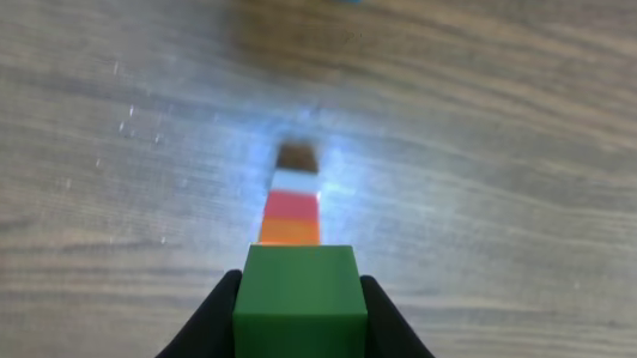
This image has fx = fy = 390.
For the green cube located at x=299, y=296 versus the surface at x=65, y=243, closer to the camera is the green cube located at x=299, y=296.
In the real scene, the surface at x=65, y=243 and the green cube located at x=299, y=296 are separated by 22.1 cm, point to point.
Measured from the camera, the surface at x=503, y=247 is 24.5 cm away.
